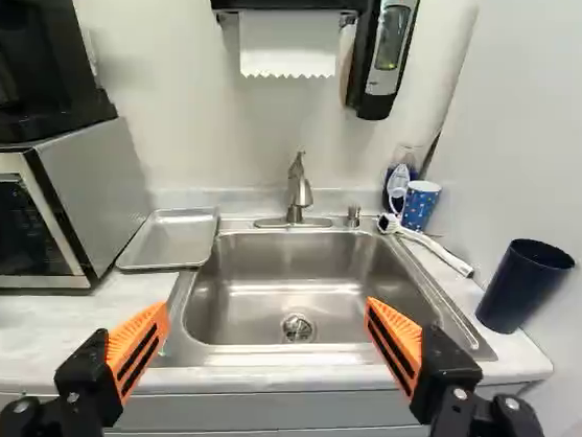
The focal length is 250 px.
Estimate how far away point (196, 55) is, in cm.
64.5
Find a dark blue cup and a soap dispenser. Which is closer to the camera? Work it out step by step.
Dark blue cup: at (524, 286), depth ~ 41.2 cm
Soap dispenser: at (388, 49), depth ~ 58.3 cm
Comparison: 41.2 < 58.3
Closer to the camera: dark blue cup
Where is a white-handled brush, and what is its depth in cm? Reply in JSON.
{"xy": [433, 248], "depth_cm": 68.5}
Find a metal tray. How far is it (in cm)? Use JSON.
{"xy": [171, 240], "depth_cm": 76.7}
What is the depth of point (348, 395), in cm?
43.7
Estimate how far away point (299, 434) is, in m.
0.53
